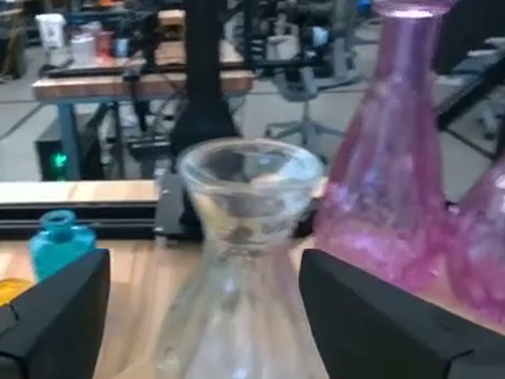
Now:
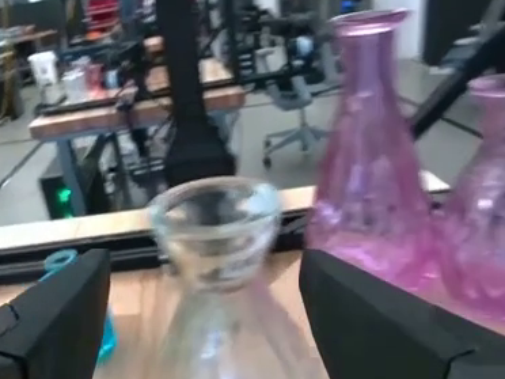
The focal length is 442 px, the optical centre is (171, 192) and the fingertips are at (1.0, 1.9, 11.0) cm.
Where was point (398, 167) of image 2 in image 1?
[419, 160]
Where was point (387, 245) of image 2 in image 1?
[397, 238]
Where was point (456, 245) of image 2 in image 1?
[469, 244]
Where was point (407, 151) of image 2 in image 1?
[431, 143]
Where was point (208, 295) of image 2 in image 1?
[230, 256]
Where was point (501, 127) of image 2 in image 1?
out of view
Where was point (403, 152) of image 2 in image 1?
[427, 145]
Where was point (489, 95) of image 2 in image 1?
out of view
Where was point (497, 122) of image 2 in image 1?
out of view
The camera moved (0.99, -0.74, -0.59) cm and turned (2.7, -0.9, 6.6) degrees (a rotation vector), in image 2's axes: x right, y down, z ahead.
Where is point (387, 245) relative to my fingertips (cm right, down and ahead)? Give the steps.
In image 1: (397, 238)
Lens distortion: small
With the camera's turn undone = (397, 238) rotated by (-2.7, 0.9, -6.6) degrees = (412, 232)
Disparity in x = 412 - 387 = 25 px
Pixels from centre = 412 - 171 = 241 px
Depth = (focal length * move right - pixels from centre * move ahead) / disparity = (442 * 0.99 - 241 * (-0.59)) / 25 = (437.58 - (-142.19)) / 25 = 579.77 / 25 = 23.2 cm
Right of the camera ≈ 11.5 cm
Down from the camera ≈ 2.8 cm
Offset = (right, down, depth) - fingertips = (11.5, 2.8, 23.2) - (1.0, 1.9, 11.0) = (10.5, 0.9, 12.2) cm
Between the fingers? no
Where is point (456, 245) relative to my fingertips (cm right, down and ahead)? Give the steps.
In image 1: (469, 244)
Lens distortion: small
With the camera's turn undone = (469, 244) rotated by (-2.7, 0.9, -6.6) degrees = (486, 230)
Disparity in x = 486 - 456 = 30 px
Pixels from centre = 486 - 171 = 315 px
Depth = (focal length * move right - pixels from centre * move ahead) / disparity = (442 * 0.99 - 315 * (-0.59)) / 30 = (437.58 - (-185.85)) / 30 = 623.43 / 30 = 20.8 cm
Right of the camera ≈ 13.6 cm
Down from the camera ≈ 2.5 cm
Offset = (right, down, depth) - fingertips = (13.6, 2.5, 20.8) - (1.0, 1.9, 11.0) = (12.6, 0.6, 9.8) cm
Between the fingers? no
